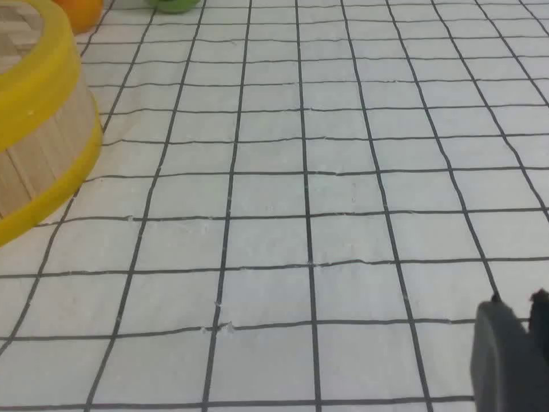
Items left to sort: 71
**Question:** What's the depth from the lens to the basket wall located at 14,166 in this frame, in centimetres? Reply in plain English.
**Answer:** Estimated at 28.8 cm.

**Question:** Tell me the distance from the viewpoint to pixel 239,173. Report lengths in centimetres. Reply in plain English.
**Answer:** The depth is 34.4 cm.

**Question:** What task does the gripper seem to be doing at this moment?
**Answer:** No clear task can be made out, as nothing is seen being gripped or moved.

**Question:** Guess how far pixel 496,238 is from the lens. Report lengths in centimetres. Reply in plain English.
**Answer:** About 28.7 cm.

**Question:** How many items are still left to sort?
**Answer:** There are 71 items left to sort.

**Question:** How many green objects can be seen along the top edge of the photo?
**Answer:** Just one

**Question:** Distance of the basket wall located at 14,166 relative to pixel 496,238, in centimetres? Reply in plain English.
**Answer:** Best guess: 26.6 cm.

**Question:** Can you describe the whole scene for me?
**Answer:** A white surface marked with a grid of dark lines fills most of the view. A round wooden-looking container with yellow bands sits at the left, with partly visible orange and green objects near the top left. A dark grey and black shape, probably part of the gripper, shows at the lower right.

